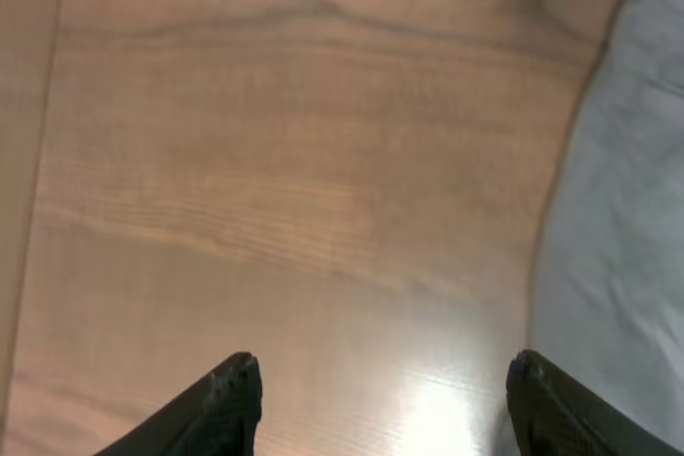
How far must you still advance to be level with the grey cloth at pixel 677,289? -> 21.2 cm
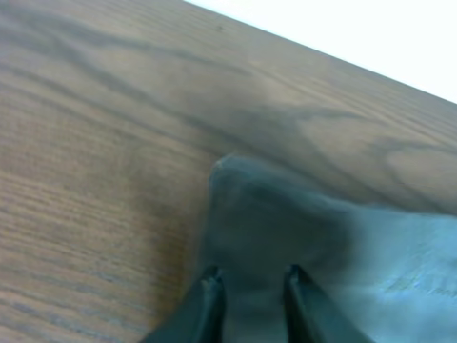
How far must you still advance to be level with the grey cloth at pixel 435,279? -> 10.3 cm
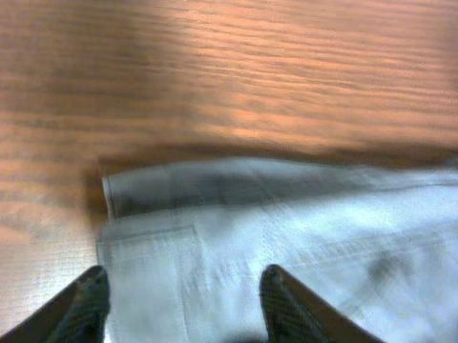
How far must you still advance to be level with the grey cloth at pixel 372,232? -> 12.5 cm
